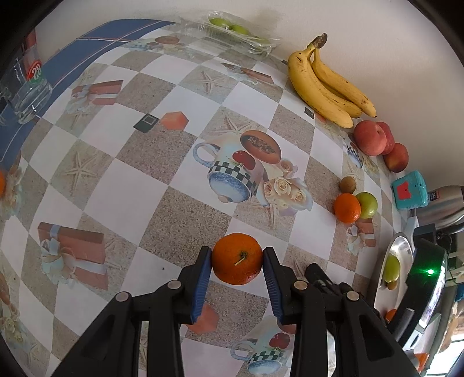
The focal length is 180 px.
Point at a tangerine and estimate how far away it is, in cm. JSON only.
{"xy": [237, 254], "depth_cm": 10.9}
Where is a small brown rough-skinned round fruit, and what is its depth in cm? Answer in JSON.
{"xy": [347, 185], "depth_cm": 20.7}
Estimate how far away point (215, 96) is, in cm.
19.6
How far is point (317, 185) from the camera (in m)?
0.212
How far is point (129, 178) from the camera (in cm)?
14.3
